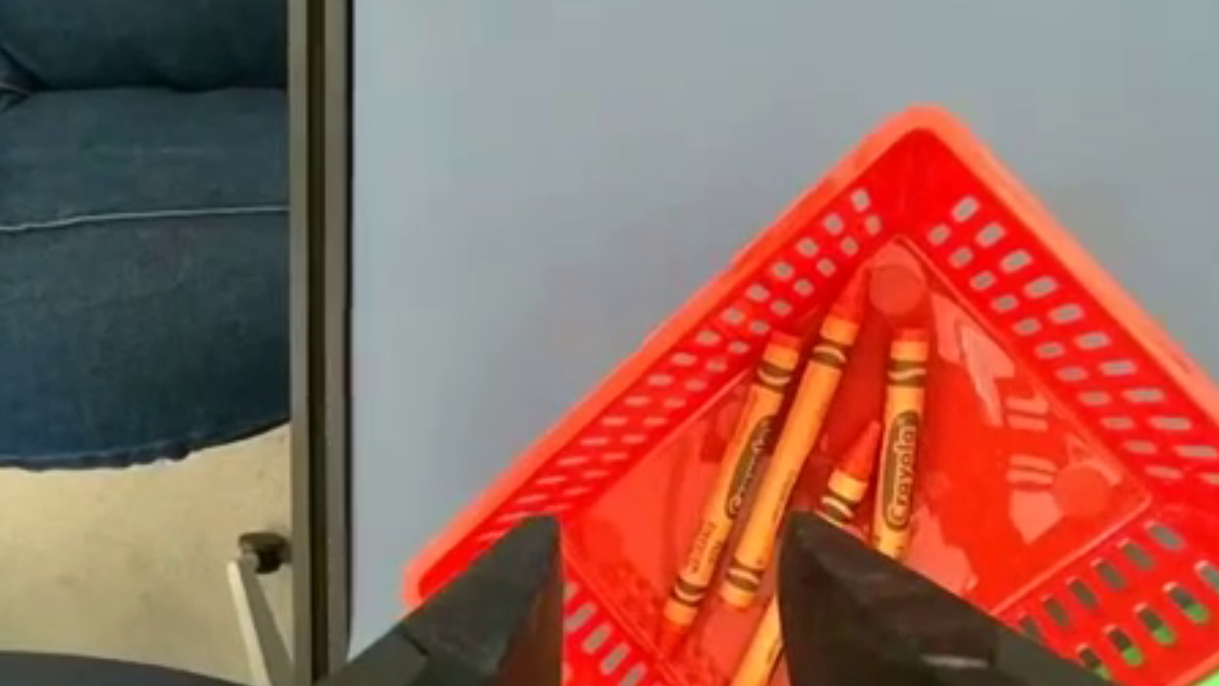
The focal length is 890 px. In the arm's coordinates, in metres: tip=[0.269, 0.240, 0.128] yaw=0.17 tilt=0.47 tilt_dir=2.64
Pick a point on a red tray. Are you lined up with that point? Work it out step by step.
Red tray: at (1214, 476)
Spot straight below the gripper: (814, 444)
Gap right in the image ≈ 0.078 m
Gap up in the image ≈ 0.001 m
Image right, in the arm's axes = (cos(yaw), sin(yaw)) = (cos(0.17), sin(0.17)) = (0.986, 0.169)
Image up, in the arm's axes = (-sin(yaw), cos(yaw)) = (-0.169, 0.986)
Move = gap right × image right + gap up × image up = 0.078 × (0.986, 0.169) + 0.001 × (-0.169, 0.986) = (0.077, 0.014) m
Target = tip + move = (0.269, 0.240) + (0.077, 0.014) = (0.346, 0.254) m
Length of the move = √(0.077² + 0.014²) = 0.078 m
Lined up (within 0.02 m)? 0.078 ≥ 0.02, so no
